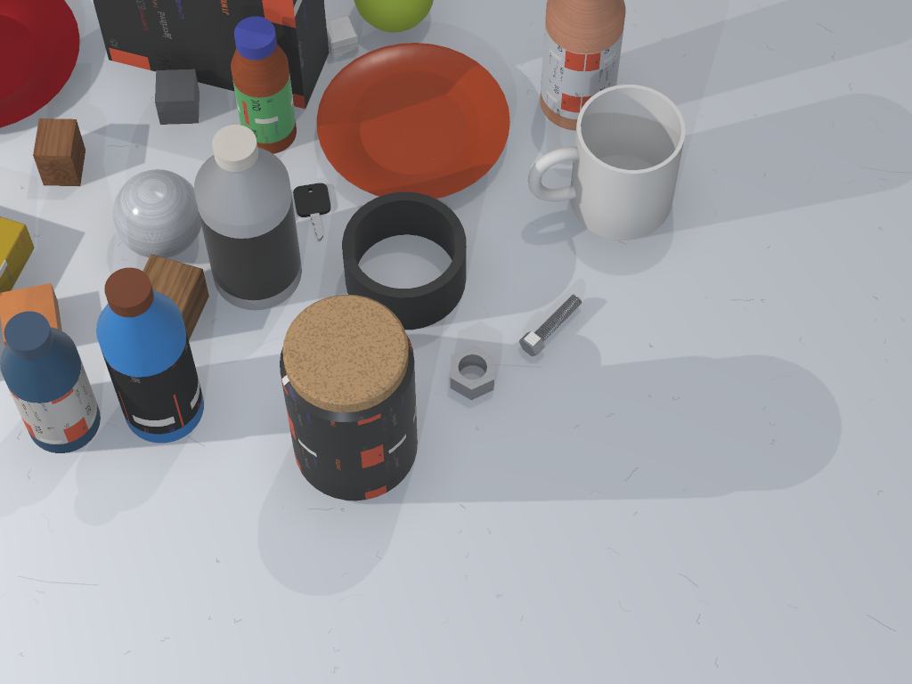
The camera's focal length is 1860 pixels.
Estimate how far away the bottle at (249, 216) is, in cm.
130.0
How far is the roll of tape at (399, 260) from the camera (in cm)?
134.6
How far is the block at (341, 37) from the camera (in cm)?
148.8
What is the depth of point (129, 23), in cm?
144.7
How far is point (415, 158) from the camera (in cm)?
145.1
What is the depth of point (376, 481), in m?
1.288
